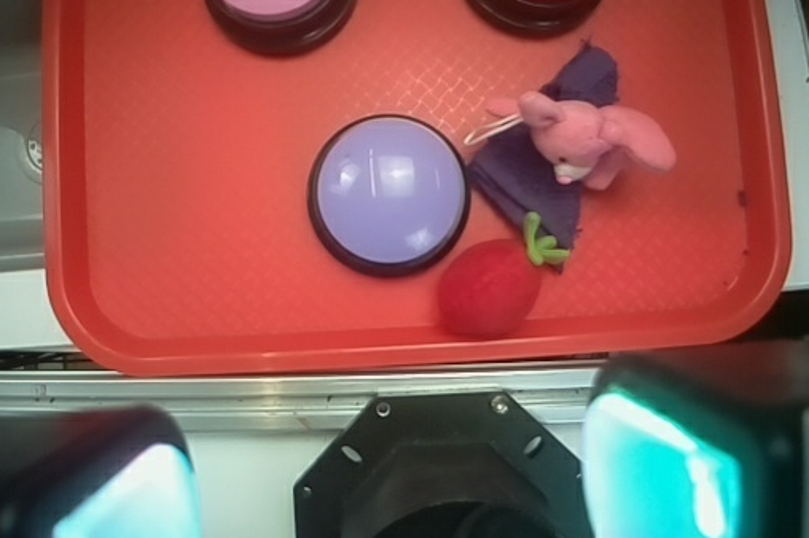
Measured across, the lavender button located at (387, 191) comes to 7.9 centimetres.
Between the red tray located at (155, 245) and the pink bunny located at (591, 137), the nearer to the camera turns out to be the pink bunny.
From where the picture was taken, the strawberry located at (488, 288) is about 24.8 centimetres away.
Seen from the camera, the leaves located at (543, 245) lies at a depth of 25.6 centimetres.
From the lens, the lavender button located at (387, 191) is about 25.6 centimetres away.
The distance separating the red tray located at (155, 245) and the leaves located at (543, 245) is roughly 20.5 centimetres.
